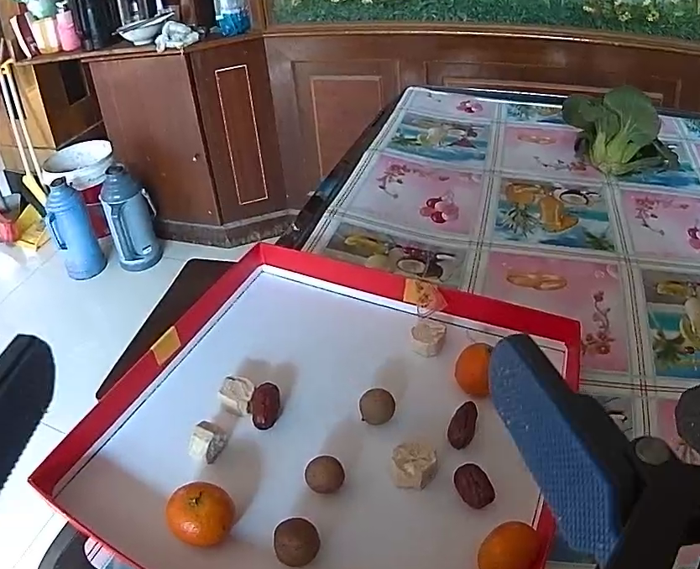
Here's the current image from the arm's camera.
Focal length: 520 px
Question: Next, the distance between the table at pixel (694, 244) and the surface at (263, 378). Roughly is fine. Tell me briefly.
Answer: 425 mm

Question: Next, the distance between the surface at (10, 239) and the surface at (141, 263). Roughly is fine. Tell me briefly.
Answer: 706 mm

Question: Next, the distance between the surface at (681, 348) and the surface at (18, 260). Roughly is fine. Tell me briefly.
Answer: 2104 mm

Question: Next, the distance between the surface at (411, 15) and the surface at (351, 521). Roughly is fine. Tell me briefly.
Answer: 1391 mm

